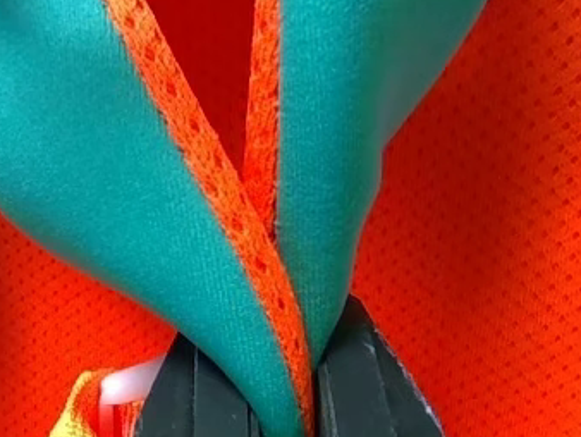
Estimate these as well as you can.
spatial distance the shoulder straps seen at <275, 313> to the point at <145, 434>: 2.3 centimeters
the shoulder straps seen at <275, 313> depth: 8.8 centimeters
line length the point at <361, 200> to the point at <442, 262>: 6.3 centimeters
